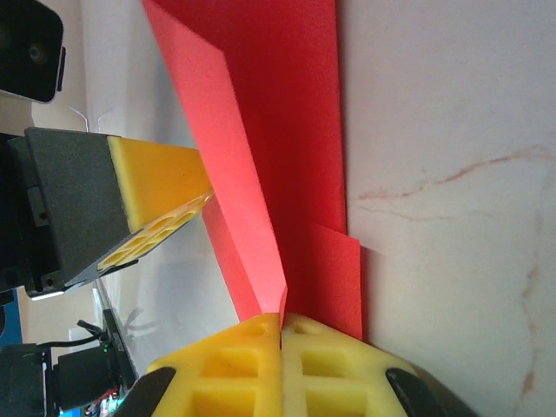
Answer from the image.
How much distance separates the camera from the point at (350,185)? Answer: Roughly 3.2 inches.
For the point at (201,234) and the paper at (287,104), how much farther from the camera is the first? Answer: Roughly 3.1 inches.
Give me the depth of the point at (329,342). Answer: Roughly 2.9 inches.
